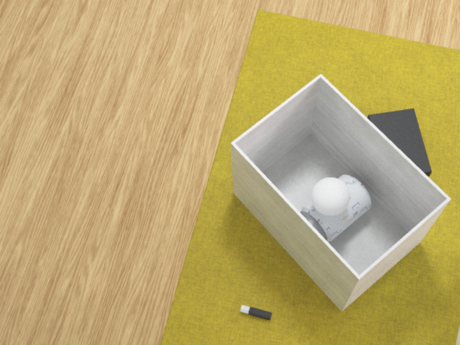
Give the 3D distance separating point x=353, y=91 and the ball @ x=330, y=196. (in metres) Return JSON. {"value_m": 0.33}
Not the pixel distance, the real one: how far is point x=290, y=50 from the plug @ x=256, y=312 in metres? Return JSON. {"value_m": 0.55}
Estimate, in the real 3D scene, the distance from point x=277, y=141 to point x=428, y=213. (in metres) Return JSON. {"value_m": 0.30}
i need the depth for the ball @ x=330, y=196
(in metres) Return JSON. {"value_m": 1.24}
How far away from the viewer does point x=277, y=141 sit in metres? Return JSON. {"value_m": 1.34}
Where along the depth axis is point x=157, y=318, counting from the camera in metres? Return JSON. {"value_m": 2.19}
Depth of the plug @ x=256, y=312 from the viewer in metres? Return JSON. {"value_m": 1.30}
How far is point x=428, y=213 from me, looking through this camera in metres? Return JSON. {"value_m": 1.25}
